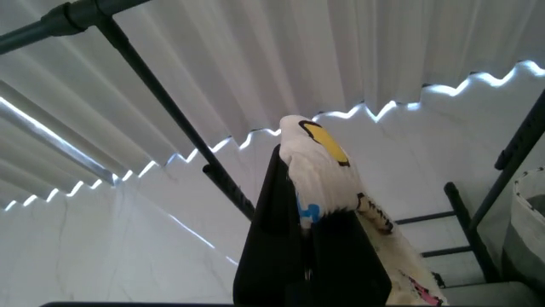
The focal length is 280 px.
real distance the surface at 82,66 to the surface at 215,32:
2 ft.
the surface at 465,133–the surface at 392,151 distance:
1 ft.
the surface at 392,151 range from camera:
4 ft.
